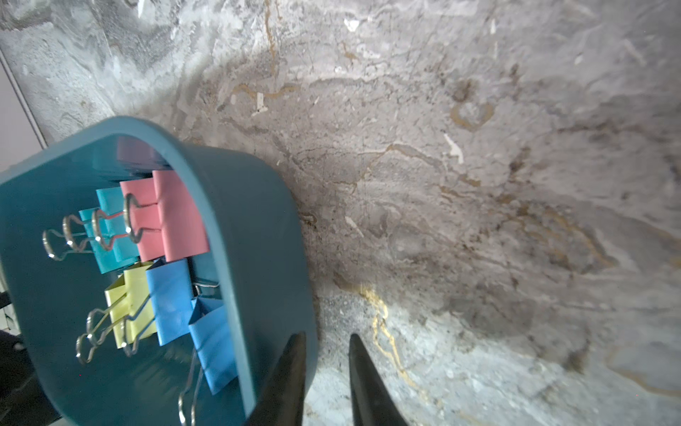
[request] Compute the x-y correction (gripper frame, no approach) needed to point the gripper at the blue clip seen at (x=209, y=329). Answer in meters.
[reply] left: 0.075 m, down: 0.041 m
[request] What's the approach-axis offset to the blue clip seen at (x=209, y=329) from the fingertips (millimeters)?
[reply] 39 mm
